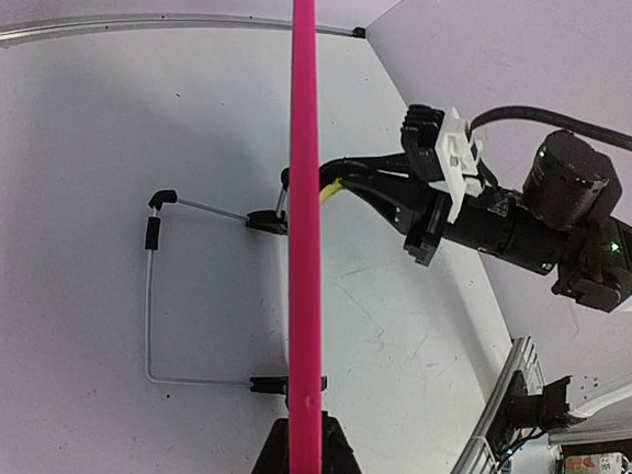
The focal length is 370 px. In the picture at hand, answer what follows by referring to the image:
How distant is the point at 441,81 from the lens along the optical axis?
0.650m

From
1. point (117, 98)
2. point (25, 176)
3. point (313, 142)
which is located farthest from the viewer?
point (117, 98)

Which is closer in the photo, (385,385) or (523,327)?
(385,385)

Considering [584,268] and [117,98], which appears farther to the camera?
[117,98]

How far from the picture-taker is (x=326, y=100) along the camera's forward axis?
20.24 inches

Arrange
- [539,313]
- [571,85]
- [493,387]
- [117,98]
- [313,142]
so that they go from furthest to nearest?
[539,313] > [493,387] > [571,85] > [117,98] > [313,142]

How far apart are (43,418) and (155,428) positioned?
0.088m

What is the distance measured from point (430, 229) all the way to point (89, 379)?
0.284 meters

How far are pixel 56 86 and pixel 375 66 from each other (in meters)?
0.557

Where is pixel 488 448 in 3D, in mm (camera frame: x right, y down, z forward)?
(288, 349, 507)

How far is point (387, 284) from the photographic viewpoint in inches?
18.83

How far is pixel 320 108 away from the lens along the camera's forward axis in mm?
501

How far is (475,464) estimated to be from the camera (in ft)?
1.569

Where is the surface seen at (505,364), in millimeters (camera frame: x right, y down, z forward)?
(380, 255, 655)

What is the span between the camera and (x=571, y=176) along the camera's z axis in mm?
213

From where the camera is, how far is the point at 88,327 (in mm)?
238

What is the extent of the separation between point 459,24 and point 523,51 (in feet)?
0.431

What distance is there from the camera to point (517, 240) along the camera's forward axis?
27.4 cm

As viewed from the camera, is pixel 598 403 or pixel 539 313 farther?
pixel 539 313

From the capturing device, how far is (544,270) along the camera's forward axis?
10.86 inches

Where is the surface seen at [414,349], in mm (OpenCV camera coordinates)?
(132, 151, 476)

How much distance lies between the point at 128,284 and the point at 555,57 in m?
0.700

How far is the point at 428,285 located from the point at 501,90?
0.380 meters
